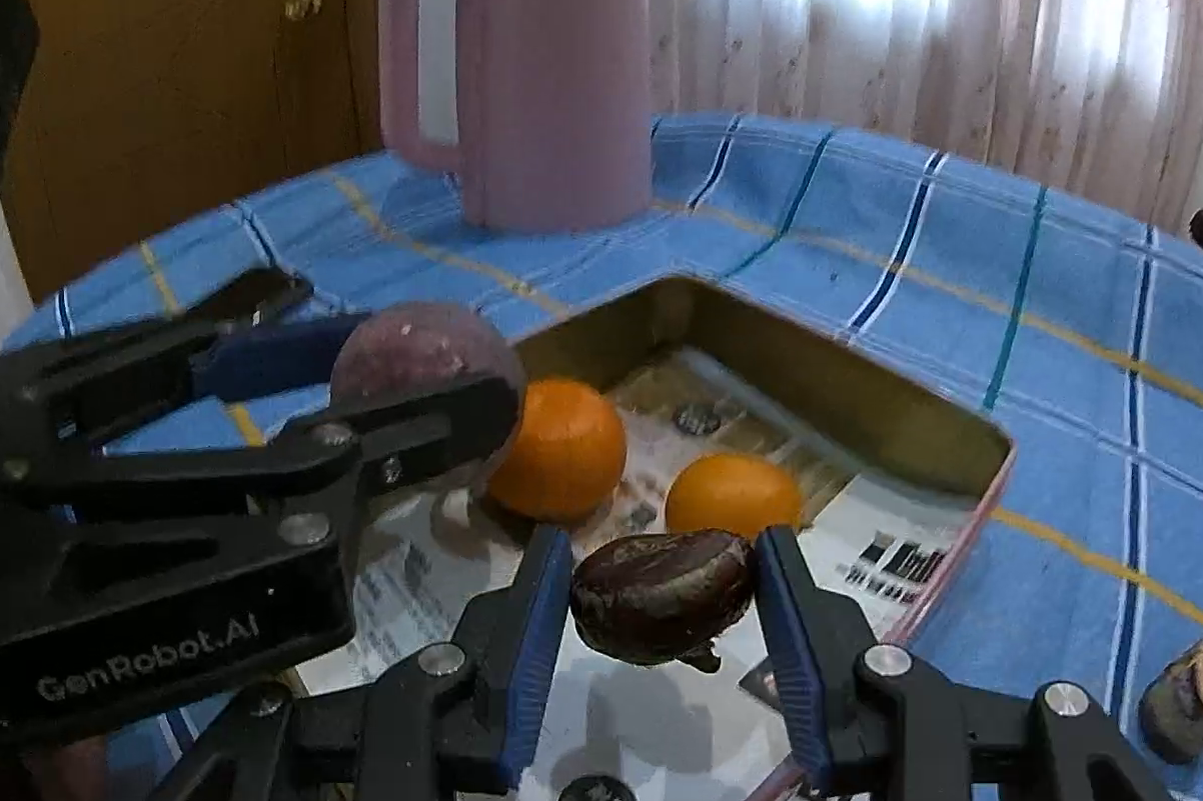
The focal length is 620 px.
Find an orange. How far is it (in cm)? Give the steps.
Position in the image: (569, 451)
Edges: (538, 520), (592, 388)
Apparent span = sqrt((592 - 538)^2 + (520 - 388)^2) = 143 px
Physical span: about 4.5 cm
Distance = focal length * physical span / apparent span = 620 * 4.5 / 143 = 19.5 cm
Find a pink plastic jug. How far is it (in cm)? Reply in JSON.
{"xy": [552, 17], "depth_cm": 31.4}
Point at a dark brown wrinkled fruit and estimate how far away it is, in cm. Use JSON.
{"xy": [653, 600], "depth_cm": 10.2}
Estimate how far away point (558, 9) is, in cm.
31.2
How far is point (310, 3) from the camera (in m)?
0.74
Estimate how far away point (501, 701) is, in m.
0.07
